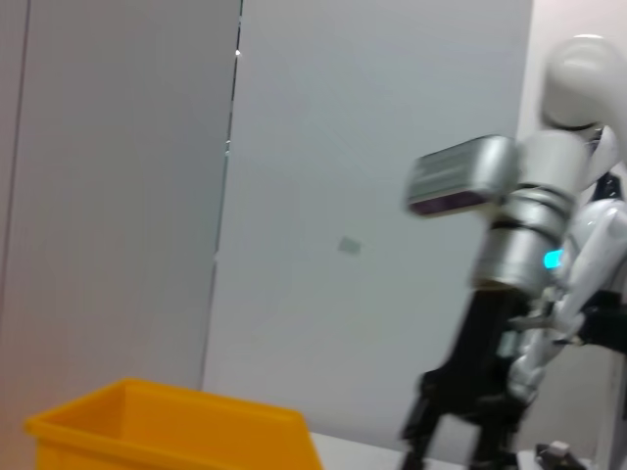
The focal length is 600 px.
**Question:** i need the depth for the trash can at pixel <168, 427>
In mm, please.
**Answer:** 573 mm

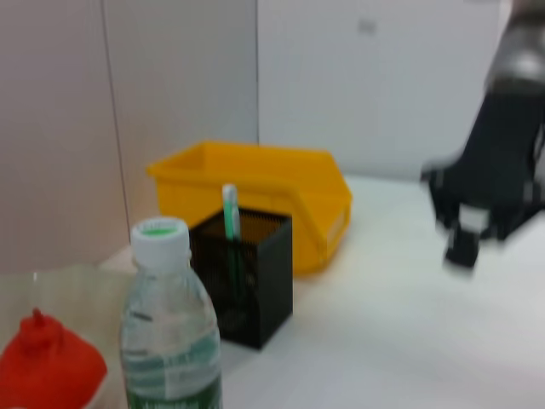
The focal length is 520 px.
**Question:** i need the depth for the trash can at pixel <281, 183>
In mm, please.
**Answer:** 545 mm

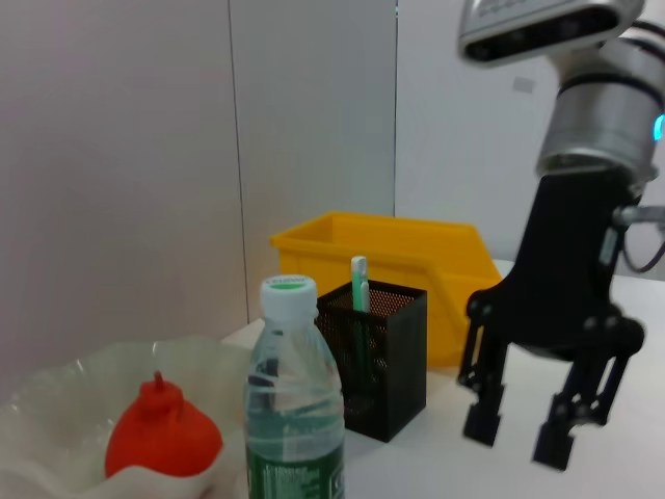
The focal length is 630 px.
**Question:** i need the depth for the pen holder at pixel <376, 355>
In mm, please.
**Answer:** 497 mm

